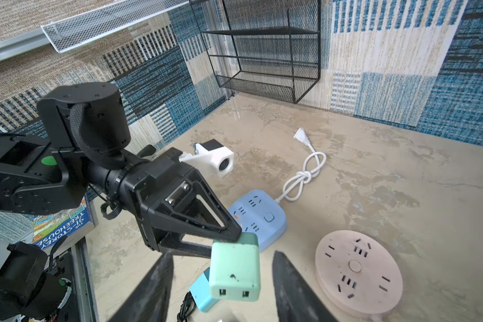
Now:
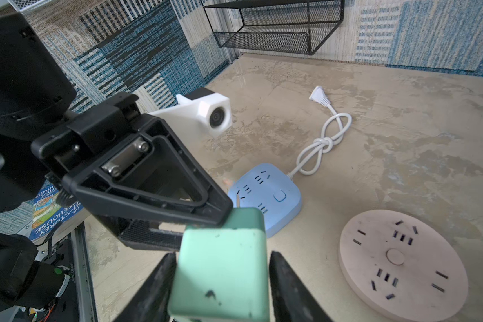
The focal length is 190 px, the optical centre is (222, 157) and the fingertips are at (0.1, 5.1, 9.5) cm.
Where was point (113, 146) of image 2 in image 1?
[168, 185]
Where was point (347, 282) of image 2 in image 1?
[320, 287]
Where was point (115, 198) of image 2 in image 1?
[176, 220]
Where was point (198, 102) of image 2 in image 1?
[212, 153]
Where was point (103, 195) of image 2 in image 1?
[169, 218]
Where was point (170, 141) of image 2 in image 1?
[203, 185]
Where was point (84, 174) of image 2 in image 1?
[156, 203]
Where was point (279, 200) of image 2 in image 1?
[268, 220]
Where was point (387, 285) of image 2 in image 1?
[348, 287]
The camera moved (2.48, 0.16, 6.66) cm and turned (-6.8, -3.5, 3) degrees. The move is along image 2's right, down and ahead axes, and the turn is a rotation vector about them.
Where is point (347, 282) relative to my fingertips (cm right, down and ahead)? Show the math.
Match in image 1: (320, 287)
Lens distortion: small, but non-square pixels can throw off triangulation
Depth ≈ 22.4 cm
Right of the camera ≈ 14.8 cm
Down from the camera ≈ 13.8 cm
Offset = (right, down, depth) − fingertips = (14.8, 13.8, 22.4) − (0.1, 5.1, 9.5) = (14.7, 8.7, 12.9) cm
Is that point where the fingertips would close? no
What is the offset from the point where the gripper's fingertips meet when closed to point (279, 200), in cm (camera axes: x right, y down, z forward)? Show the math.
Match in image 1: (268, 220)
Lens distortion: small
With the camera's turn undone = (268, 220) rotated by (6.8, 3.5, -3) degrees = (281, 194)
Disparity in y = 194 − 200 = -6 px, too small to triangulate
Depth ≈ 28.1 cm
Right of the camera ≈ 8.4 cm
Down from the camera ≈ 5.9 cm
Offset = (right, down, depth) − fingertips = (8.4, 5.9, 28.1) − (0.1, 5.1, 9.5) = (8.3, 0.8, 18.6) cm
Is that point where the fingertips would close? no
